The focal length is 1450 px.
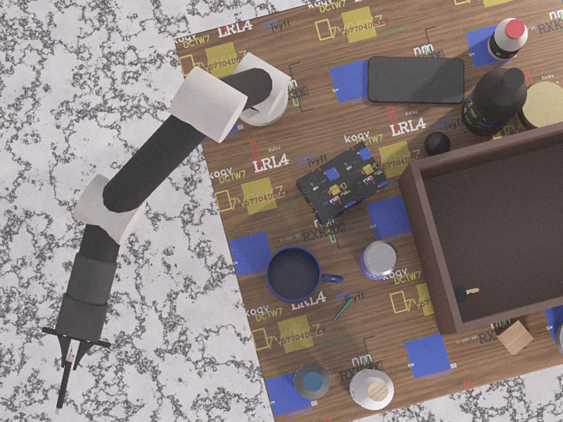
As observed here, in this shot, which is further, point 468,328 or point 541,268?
point 541,268

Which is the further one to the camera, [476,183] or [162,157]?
[476,183]

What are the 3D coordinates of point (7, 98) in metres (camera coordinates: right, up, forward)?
(-0.571, 0.234, 3.021)

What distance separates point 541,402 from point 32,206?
1.12 meters

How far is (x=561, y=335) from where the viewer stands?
7.278 ft

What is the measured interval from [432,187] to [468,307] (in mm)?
203

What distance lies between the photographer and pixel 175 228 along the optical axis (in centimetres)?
299.4

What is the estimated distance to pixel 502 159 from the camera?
7.720 feet

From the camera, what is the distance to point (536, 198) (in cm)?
234.9

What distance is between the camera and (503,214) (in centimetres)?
234.6

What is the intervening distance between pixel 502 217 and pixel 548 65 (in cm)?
26.4

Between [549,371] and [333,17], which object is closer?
[333,17]

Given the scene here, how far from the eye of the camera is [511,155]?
2.33 meters

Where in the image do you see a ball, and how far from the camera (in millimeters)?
(436, 143), 2317 millimeters

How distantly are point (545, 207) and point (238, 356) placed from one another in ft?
2.83

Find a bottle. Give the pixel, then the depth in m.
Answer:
[312,381], 2.207 m

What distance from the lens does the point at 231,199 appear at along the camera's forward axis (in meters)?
2.35

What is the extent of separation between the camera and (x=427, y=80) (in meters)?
2.36

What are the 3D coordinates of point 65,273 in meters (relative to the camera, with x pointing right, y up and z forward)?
(-0.444, -0.128, 2.985)
